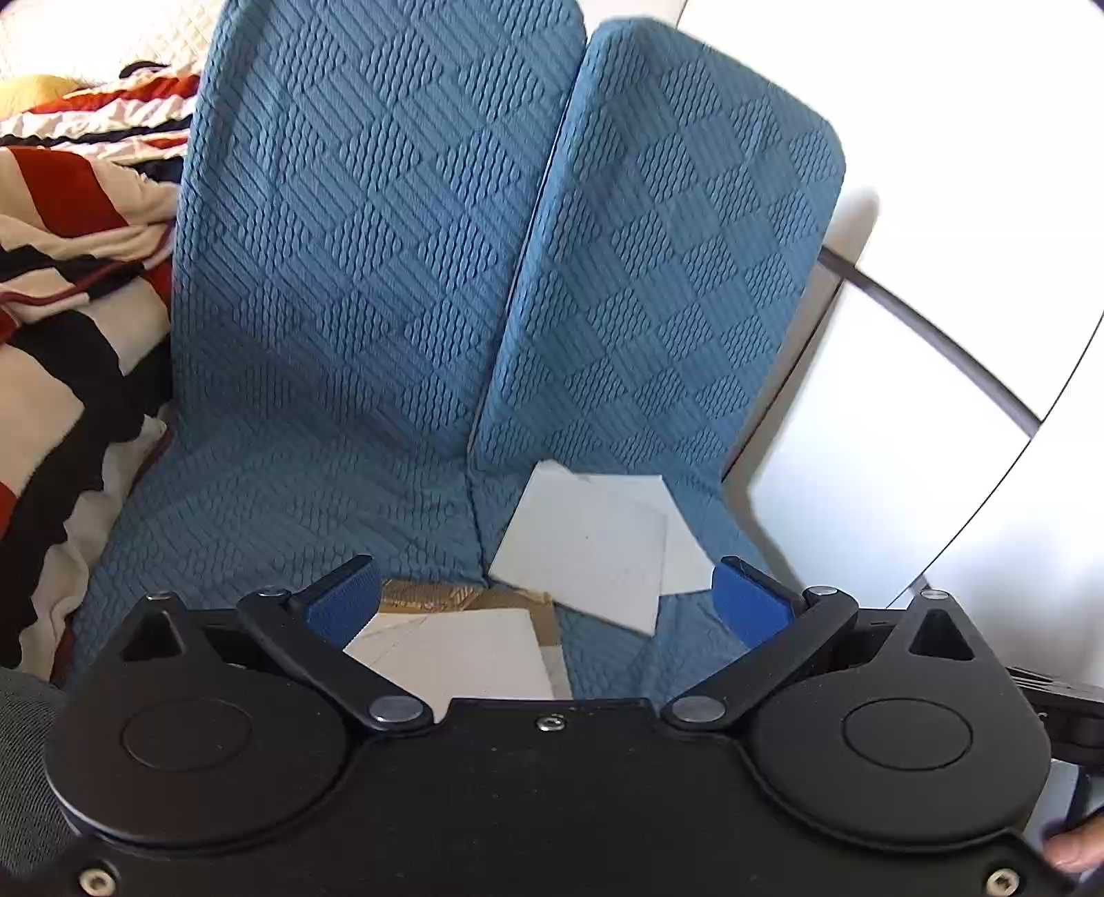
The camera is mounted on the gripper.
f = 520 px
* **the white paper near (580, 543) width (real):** 17.5 centimetres.
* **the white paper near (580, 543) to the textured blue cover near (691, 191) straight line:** 39.7 centimetres.
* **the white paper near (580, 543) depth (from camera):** 54.7 centimetres.
